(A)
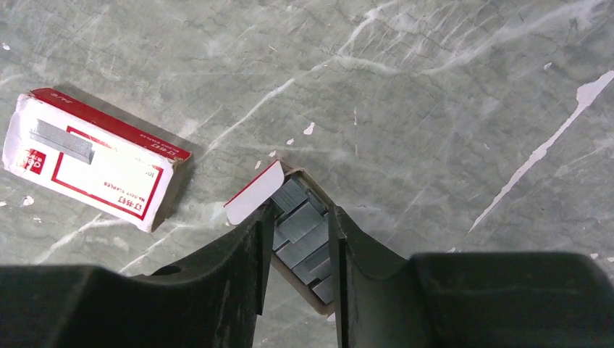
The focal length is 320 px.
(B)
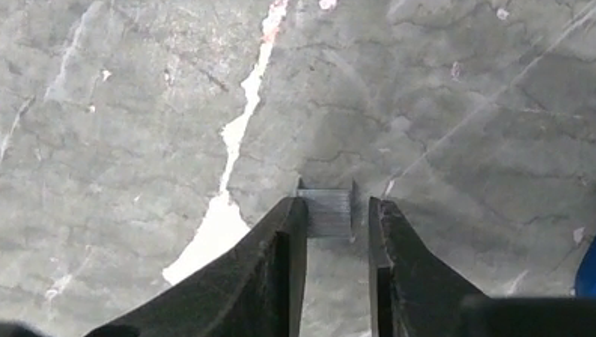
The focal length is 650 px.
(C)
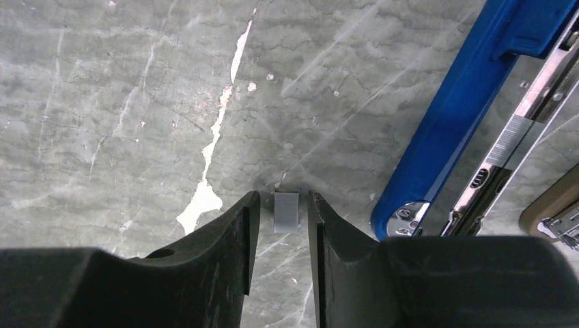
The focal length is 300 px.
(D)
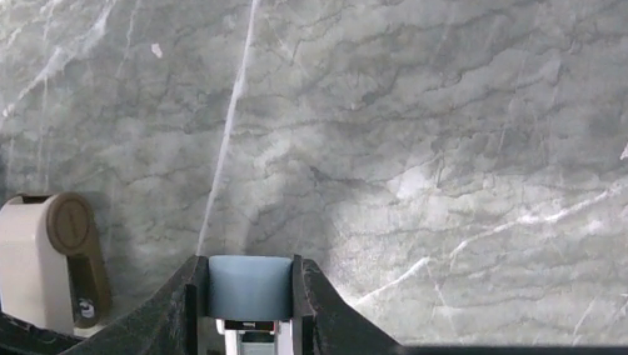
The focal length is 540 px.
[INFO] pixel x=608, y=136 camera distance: 17 centimetres
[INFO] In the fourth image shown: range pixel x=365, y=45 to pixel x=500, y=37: 4 centimetres
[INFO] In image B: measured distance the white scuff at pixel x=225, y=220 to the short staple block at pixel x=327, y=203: 3 centimetres
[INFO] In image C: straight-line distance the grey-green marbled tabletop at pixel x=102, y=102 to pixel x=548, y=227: 23 centimetres
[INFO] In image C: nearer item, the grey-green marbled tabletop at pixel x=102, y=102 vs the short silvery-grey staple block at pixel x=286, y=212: the grey-green marbled tabletop
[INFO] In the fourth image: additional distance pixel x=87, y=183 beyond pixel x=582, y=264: 4 centimetres
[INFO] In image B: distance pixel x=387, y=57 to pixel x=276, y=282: 5 centimetres
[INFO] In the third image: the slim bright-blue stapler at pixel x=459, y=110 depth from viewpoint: 12 centimetres
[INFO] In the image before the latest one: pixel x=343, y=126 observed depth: 13 centimetres
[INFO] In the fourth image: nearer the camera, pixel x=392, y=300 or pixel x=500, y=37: pixel x=500, y=37
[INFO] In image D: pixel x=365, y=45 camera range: 18 centimetres
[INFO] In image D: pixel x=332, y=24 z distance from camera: 18 centimetres
